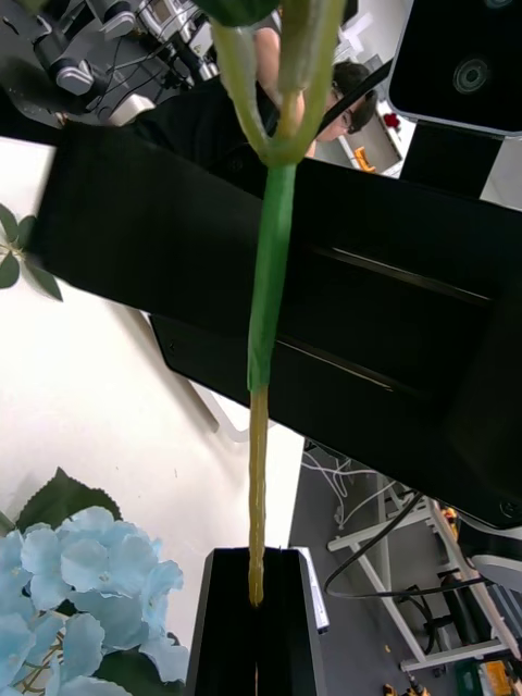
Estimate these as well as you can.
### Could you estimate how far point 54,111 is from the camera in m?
approx. 1.90 meters

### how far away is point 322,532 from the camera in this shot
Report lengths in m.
approx. 2.70 meters

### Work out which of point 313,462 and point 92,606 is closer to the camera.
point 92,606

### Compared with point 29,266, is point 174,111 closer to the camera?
no

